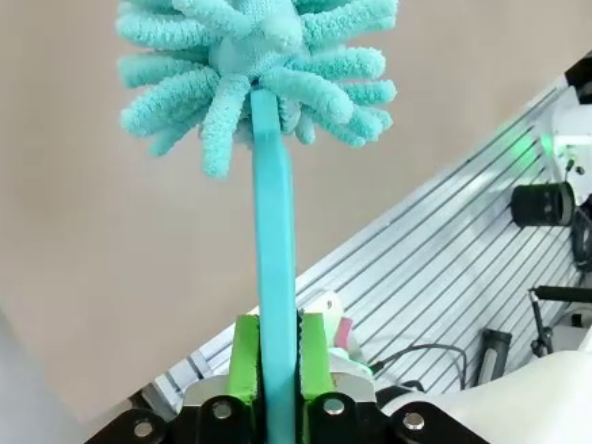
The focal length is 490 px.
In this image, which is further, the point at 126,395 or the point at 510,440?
the point at 126,395

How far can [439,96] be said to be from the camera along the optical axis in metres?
0.539

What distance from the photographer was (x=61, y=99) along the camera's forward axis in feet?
1.068

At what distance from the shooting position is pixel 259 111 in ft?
0.406

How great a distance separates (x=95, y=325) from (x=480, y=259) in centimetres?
65.7

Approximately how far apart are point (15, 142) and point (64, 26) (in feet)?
0.319

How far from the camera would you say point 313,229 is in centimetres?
44.3

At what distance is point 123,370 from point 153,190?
0.142m

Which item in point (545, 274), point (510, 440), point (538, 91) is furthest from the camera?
point (545, 274)

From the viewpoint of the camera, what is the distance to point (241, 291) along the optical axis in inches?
15.96

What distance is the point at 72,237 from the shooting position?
332 millimetres

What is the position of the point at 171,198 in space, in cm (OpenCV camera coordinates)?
(-9.6, -1.8, 37.3)

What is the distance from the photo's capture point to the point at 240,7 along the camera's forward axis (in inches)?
4.37

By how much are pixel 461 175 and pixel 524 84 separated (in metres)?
0.191

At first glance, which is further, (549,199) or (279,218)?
(549,199)

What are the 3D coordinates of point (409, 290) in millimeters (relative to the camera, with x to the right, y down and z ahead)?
(168, 100, 707)

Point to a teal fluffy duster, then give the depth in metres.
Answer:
(255, 7), 0.111 metres

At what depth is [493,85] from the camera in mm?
601
